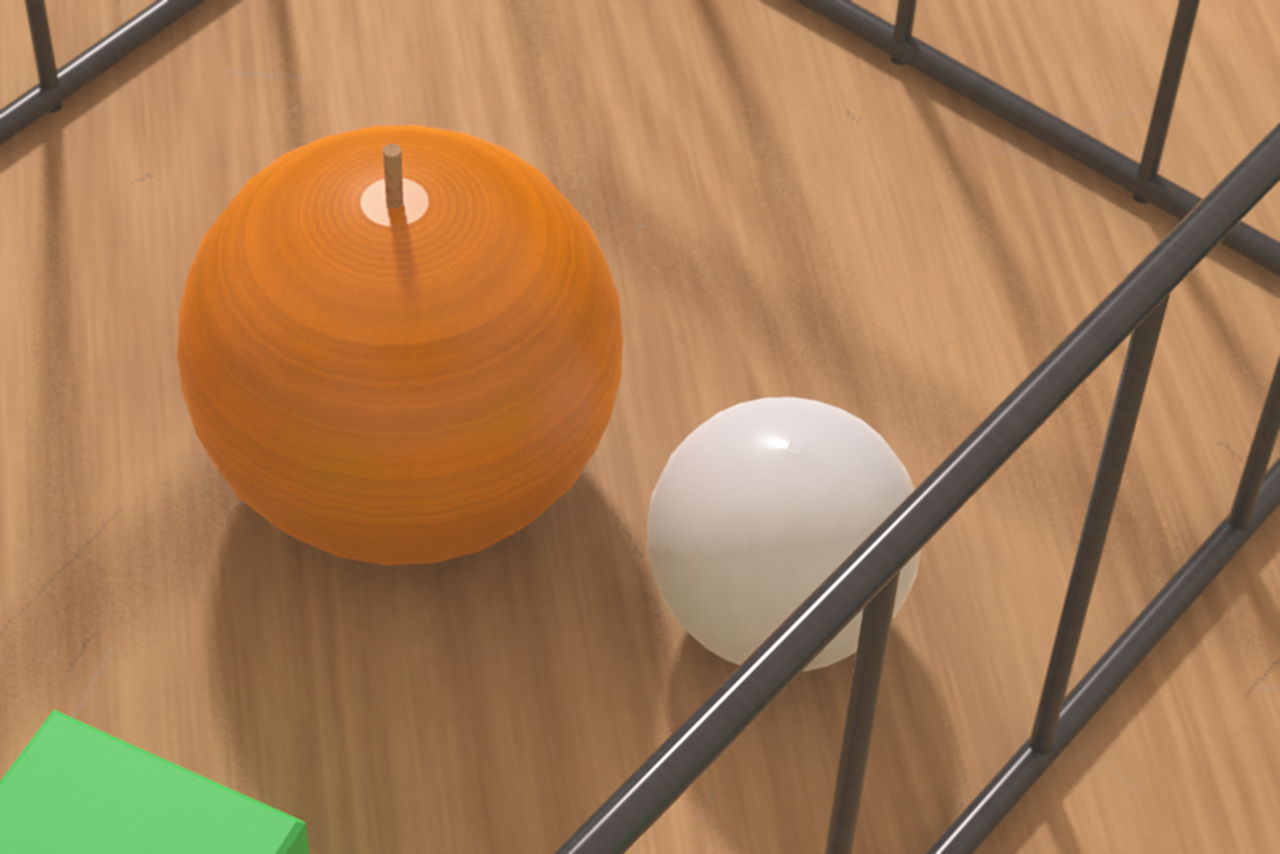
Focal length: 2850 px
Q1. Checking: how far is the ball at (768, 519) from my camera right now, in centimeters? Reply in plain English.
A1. It's about 39.3 centimetres away.

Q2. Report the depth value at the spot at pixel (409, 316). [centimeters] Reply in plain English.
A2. It's 38.9 centimetres away.

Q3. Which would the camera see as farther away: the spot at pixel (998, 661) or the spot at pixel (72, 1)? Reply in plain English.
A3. The spot at pixel (72, 1) is the farther one.

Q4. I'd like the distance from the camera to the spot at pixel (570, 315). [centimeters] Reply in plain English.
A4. Approximately 40.0 centimetres.

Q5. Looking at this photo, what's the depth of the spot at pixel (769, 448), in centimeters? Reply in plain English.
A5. That's 39.8 centimetres.

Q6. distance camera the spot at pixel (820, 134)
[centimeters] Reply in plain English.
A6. It's roughly 49.4 centimetres from the lens.

